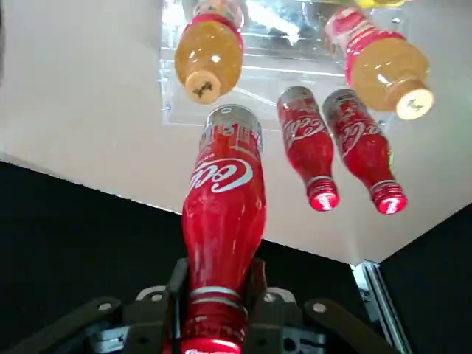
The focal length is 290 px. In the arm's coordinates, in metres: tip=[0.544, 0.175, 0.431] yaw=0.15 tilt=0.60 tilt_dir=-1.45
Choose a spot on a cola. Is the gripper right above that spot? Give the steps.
Cola: pixel (363, 144)
Where the gripper would land: (240, 39)
Gap right in the image ≈ 0.135 m
Gap up in the image ≈ -0.031 m
Image right, in the arm's axes = (cos(yaw), sin(yaw)) = (cos(0.15), sin(0.15)) = (0.989, 0.149)
Image up, in the arm's axes = (-sin(yaw), cos(yaw)) = (-0.149, 0.989)
Move = gap right × image right + gap up × image up = 0.135 × (0.989, 0.149) + (-0.031) × (-0.149, 0.989) = (0.138, -0.011) m
New position = tip + move = (0.544, 0.175) + (0.138, -0.011) = (0.682, 0.164) m
Length of the move = √(0.138² + (-0.011)²) = 0.138 m
Lined up (within 0.02 m)? 0.138 ≥ 0.02, so no
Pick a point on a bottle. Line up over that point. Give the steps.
Bottle: pixel (307, 139)
Where the gripper would land: (240, 39)
Gap right in the image ≈ 0.074 m
Gap up in the image ≈ -0.023 m
Image right, in the arm's axes = (cos(yaw), sin(yaw)) = (cos(0.15), sin(0.15)) = (0.989, 0.149)
Image up, in the arm's axes = (-sin(yaw), cos(yaw)) = (-0.149, 0.989)
Move = gap right × image right + gap up × image up = 0.074 × (0.989, 0.149) + (-0.023) × (-0.149, 0.989) = (0.077, -0.012) m
New position = tip + move = (0.544, 0.175) + (0.077, -0.012) = (0.621, 0.163) m
Length of the move = √(0.077² + (-0.012)²) = 0.078 m
Lined up to begin with (within 0.02 m)? 0.078 ≥ 0.02, so no
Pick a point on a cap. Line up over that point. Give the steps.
Cap: pixel (202, 82)
Where the gripper would land: (240, 39)
Gap right in the image ≈ -0.023 m
Gap up in the image ≈ 0.049 m (measured in the arm's xy plane; from this camera angle, the point appears below the landing spot)
Image right, in the arm's axes = (cos(yaw), sin(yaw)) = (cos(0.15), sin(0.15)) = (0.989, 0.149)
Image up, in the arm's axes = (-sin(yaw), cos(yaw)) = (-0.149, 0.989)
Move = gap right × image right + gap up × image up = -0.023 × (0.989, 0.149) + 0.049 × (-0.149, 0.989) = (-0.030, 0.045) m
New position = tip + move = (0.544, 0.175) + (-0.030, 0.045) = (0.514, 0.220) m
Length of the move = √((-0.030)² + 0.045²) = 0.054 m
Lined up to begin with (within 0.02 m)? 0.054 ≥ 0.02, so no
